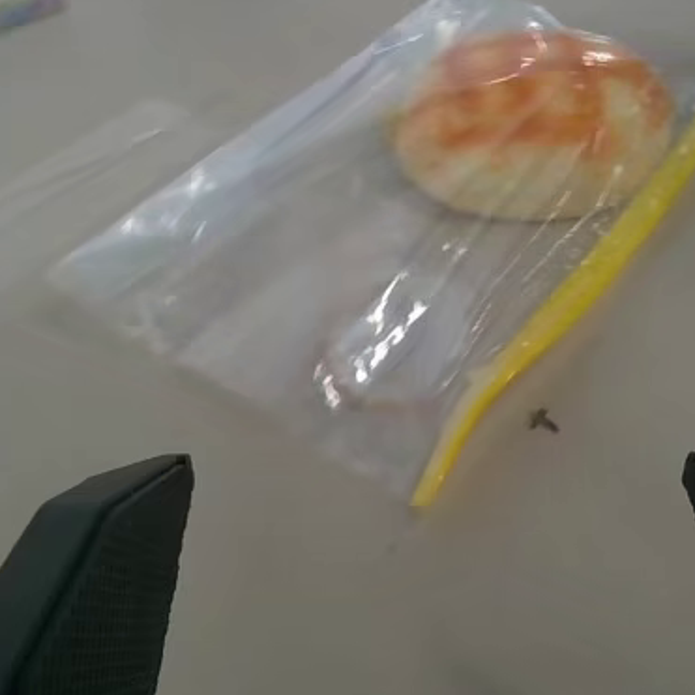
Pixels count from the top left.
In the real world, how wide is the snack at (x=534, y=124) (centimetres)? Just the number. 9.6
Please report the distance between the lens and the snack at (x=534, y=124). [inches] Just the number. 9.8
